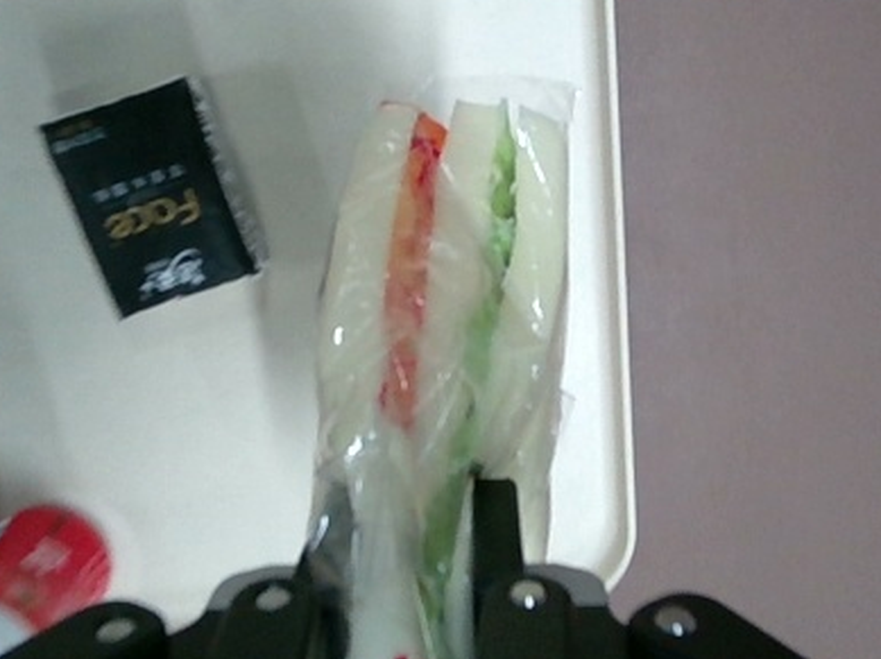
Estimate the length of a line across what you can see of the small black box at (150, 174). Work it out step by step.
True size: about 7.1 cm
Edge pixels: (118, 98), (199, 290)
Apparent size = sqrt((199 - 118)^2 + (290 - 98)^2) = 208 px
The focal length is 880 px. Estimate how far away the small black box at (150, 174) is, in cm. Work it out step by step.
Depth = focal length * true size / apparent size = 880 * 7.1 / 208 = 30.0 cm
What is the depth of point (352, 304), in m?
0.15
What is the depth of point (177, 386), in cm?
33.5
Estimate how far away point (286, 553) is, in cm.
34.8
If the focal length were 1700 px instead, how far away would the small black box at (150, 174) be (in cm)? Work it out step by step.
Depth = focal length * true size / apparent size = 1700 * 7.1 / 208 = 58.0 cm
